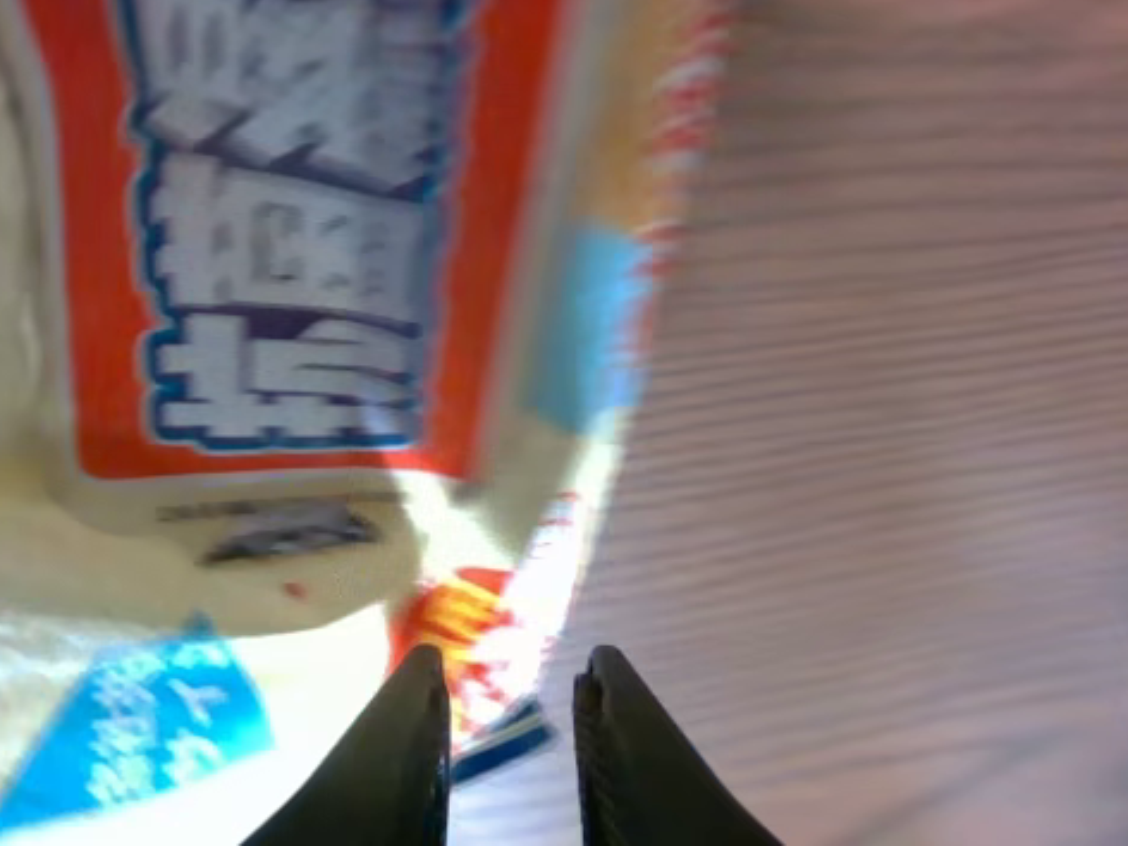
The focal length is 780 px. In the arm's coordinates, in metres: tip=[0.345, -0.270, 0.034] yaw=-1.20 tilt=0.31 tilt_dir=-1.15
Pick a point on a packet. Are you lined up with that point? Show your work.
Packet: pixel (213, 273)
Going straight down, the gripper lands at: (421, 506)
Offset right in the picture ≈ -0.029 m
Offset up in the picture ≈ 0.041 m
Picture right, in the arm's axes = (cos(yaw), sin(yaw)) = (cos(-1.20), sin(-1.20)) = (0.362, -0.932)
Picture up, in the arm's axes = (-sin(yaw), cos(yaw)) = (0.932, 0.362)
Move = offset right · picture right + offset up · picture up = -0.029 · (0.362, -0.932) + 0.041 · (0.932, 0.362) = (0.028, 0.042) m
Goal = tip + move = (0.345, -0.270) + (0.028, 0.042) = (0.373, -0.228) m
Length of the move = √(0.028² + 0.042²) = 0.050 m
Lined up (within 0.02 m)? 0.050 ≥ 0.02, so no
